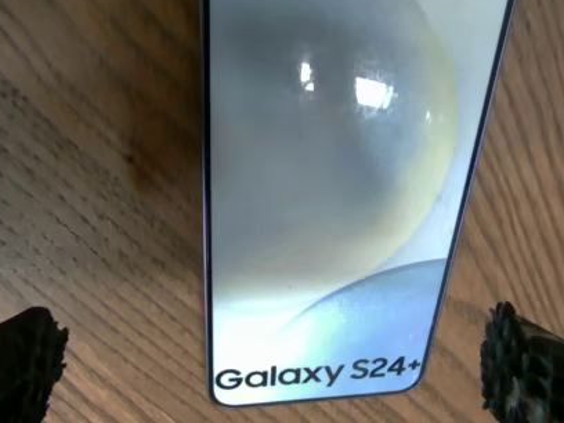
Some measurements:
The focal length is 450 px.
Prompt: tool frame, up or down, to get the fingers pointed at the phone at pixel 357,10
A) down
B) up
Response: B) up

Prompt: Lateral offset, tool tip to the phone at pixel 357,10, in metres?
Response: Right 0.019 metres.

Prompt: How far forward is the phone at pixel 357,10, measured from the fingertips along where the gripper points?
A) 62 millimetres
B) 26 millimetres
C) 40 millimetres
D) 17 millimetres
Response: C) 40 millimetres

